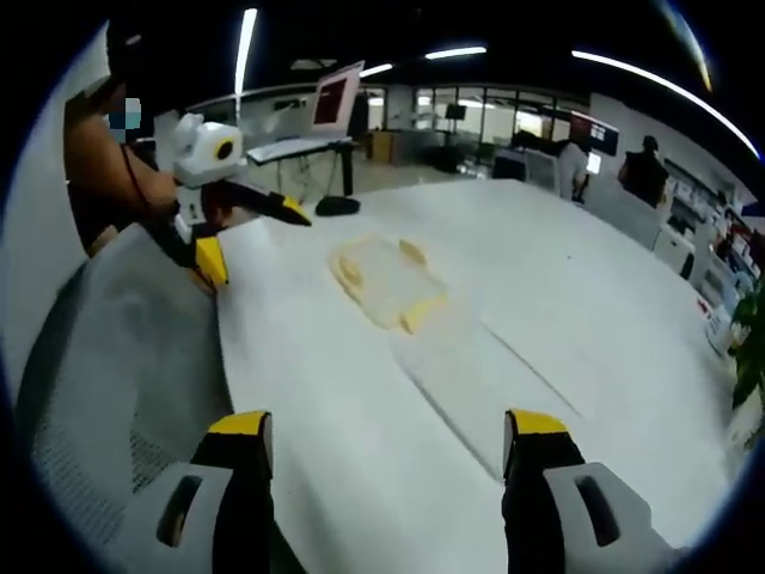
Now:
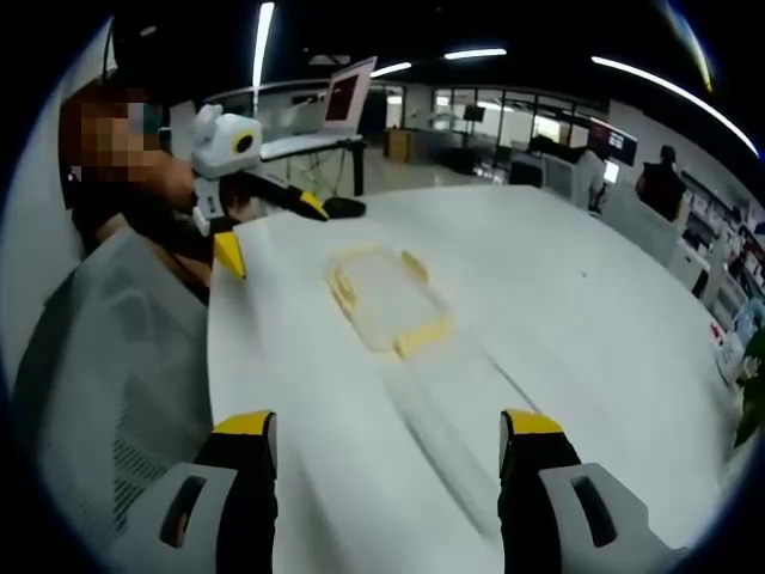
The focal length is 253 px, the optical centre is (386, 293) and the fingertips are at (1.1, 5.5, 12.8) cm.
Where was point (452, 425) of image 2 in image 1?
[460, 388]
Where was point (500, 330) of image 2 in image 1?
[496, 306]
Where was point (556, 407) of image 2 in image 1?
[556, 370]
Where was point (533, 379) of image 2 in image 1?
[531, 347]
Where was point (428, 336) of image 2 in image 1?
[432, 312]
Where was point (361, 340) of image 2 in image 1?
[368, 317]
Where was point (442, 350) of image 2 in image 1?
[445, 324]
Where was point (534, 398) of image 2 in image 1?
[535, 363]
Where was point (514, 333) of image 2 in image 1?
[509, 308]
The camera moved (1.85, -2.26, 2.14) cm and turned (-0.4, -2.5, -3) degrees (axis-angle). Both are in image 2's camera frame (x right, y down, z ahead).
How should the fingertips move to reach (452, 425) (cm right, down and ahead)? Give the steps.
Same point in image 1: (460, 388)
Lens distortion: too large to triangulate
Depth: about 18.5 cm
Right of the camera: about 5.4 cm
Down from the camera: about 10.9 cm
Offset = (right, down, depth) - fingertips = (5.4, 10.9, 18.5) - (1.1, 5.5, 12.8) = (4.3, 5.4, 5.7) cm
Between the fingers? no
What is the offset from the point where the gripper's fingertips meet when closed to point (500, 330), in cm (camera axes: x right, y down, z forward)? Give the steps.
Same point in image 1: (496, 306)
Lens distortion: too large to triangulate
Depth: about 26.9 cm
Right of the camera: about 13.1 cm
Down from the camera: about 4.3 cm
Offset = (right, down, depth) - fingertips = (13.1, 4.3, 26.9) - (1.1, 5.5, 12.8) = (12.0, -1.2, 14.1) cm
Between the fingers? no
